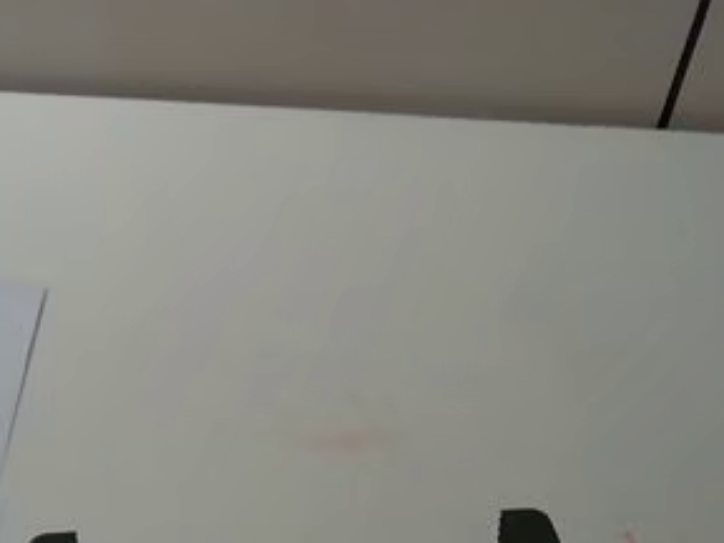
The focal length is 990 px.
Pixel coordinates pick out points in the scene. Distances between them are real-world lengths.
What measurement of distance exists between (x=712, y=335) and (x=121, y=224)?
0.680ft

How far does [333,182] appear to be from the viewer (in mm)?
377

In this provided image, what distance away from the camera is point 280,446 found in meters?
0.29

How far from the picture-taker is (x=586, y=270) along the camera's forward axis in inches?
14.19

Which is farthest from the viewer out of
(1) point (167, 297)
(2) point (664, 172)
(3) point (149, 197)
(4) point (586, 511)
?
(2) point (664, 172)

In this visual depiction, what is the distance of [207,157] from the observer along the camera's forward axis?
38.1 cm

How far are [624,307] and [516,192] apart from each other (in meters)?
0.06

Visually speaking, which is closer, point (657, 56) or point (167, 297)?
point (167, 297)

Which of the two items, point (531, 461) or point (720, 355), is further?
point (720, 355)

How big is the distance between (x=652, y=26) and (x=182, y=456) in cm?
24.9

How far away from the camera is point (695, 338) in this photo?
1.134ft

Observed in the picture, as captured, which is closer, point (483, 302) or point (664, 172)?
point (483, 302)

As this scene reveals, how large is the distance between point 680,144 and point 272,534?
241mm

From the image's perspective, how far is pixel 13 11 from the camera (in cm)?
38.9

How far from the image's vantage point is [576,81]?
16.31 inches

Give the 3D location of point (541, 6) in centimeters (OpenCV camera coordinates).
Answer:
(6.8, -10.2, 39.2)

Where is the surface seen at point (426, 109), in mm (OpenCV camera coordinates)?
(26, -68, 422)

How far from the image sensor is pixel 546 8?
0.39 metres

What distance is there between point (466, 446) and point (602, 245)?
10.6cm

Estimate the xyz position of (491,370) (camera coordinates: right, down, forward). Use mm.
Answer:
(41, 32, 325)

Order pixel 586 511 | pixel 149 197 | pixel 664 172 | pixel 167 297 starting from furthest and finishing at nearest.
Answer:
1. pixel 664 172
2. pixel 149 197
3. pixel 167 297
4. pixel 586 511

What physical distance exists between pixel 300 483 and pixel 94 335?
8.3cm

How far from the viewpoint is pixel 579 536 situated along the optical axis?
28.8cm
